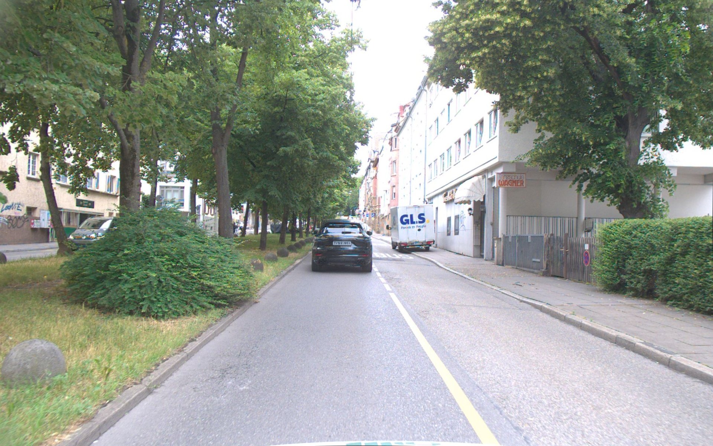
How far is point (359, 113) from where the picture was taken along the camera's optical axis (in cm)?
2831

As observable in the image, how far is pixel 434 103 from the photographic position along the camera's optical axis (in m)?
44.3

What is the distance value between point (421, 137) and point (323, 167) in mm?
29512

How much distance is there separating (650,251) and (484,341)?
6.62m

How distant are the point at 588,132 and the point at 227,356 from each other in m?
13.6

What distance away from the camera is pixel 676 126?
19245mm

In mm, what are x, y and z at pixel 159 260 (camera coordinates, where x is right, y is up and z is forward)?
(-2957, -572, 8723)

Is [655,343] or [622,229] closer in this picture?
[655,343]

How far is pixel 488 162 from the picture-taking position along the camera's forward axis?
27242 millimetres

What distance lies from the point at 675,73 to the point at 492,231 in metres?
11.5

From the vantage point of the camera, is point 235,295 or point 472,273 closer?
point 235,295

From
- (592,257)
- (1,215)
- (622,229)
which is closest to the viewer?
(622,229)

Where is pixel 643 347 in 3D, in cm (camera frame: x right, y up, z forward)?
(384, -166, 817)

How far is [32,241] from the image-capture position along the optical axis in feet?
116

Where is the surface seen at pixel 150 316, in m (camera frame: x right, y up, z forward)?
(-2.99, -1.31, 8.49)

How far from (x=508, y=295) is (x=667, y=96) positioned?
761cm

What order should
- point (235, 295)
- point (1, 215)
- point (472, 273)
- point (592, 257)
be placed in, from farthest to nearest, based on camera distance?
point (1, 215) > point (472, 273) > point (592, 257) > point (235, 295)

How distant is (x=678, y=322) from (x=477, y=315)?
10.6 feet

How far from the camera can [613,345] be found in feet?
27.4

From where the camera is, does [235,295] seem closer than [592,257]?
Yes

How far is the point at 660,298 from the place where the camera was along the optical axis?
12675mm

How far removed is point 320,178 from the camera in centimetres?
3004

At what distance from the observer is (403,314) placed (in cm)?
1034
